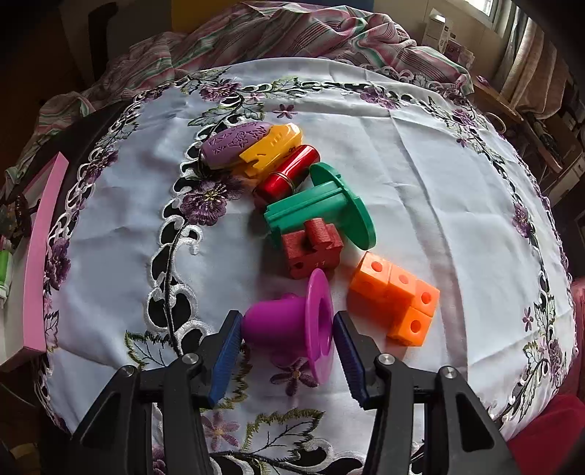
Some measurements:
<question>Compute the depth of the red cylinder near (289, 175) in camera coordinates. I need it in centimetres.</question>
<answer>16.1</answer>
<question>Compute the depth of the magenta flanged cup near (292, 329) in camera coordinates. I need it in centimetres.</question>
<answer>9.6</answer>
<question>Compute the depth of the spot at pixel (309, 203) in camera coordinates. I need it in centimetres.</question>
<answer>13.6</answer>
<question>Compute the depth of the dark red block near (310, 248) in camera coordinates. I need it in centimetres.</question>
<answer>12.0</answer>
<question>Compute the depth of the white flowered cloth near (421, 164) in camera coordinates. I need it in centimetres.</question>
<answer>20.0</answer>
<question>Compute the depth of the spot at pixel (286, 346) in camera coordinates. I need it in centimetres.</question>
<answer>9.7</answer>
